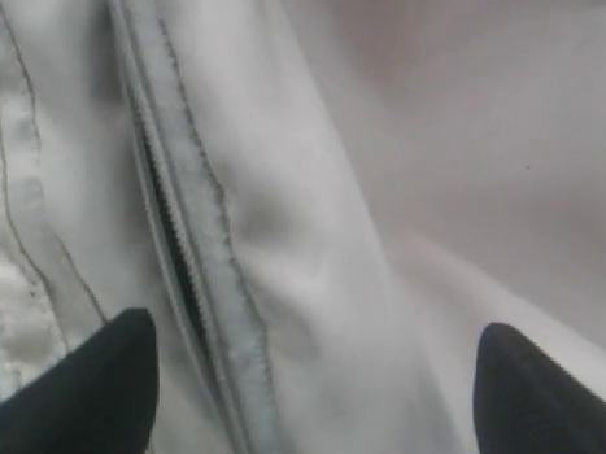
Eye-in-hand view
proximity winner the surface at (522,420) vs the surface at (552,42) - the surface at (522,420)
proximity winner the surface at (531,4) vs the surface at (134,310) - the surface at (134,310)
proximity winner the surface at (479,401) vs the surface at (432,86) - the surface at (479,401)
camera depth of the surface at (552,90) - 197 mm
